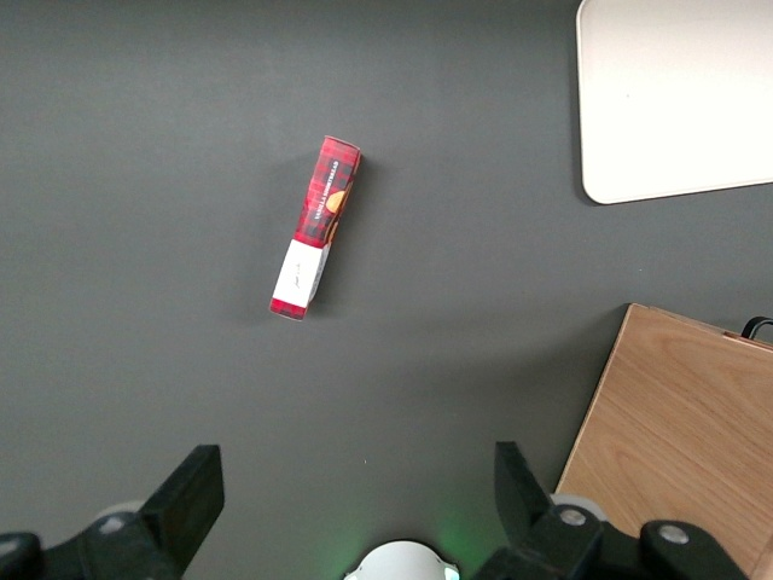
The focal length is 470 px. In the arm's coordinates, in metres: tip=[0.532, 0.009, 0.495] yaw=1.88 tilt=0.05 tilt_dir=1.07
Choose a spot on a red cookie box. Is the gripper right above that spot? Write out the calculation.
Red cookie box: at (317, 228)
Spot straight below the gripper: (367, 263)
Offset right in the image ≈ -0.055 m
Offset up in the image ≈ 0.054 m
Image right, in the arm's axes = (cos(yaw), sin(yaw)) = (cos(1.88), sin(1.88)) = (-0.304, 0.953)
Image up, in the arm's axes = (-sin(yaw), cos(yaw)) = (-0.953, -0.304)
Move = offset right * image right + offset up * image up = -0.055 * (-0.304, 0.953) + 0.054 * (-0.953, -0.304) = (-0.035, -0.069) m
New position = tip + move = (0.532, 0.009) + (-0.035, -0.069) = (0.497, -0.060) m
Distance to move = sqrt((-0.035)^2 + (-0.069)^2) = 0.077 m
Lined up (within 0.02 m)? 0.077 >= 0.02, so no
